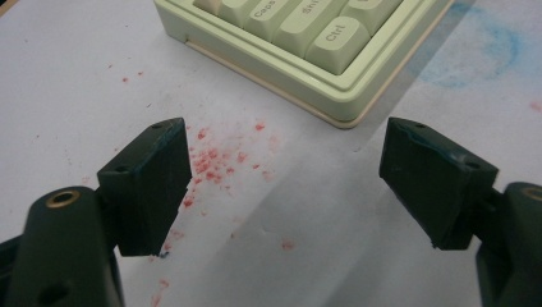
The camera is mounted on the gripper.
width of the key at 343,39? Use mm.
22

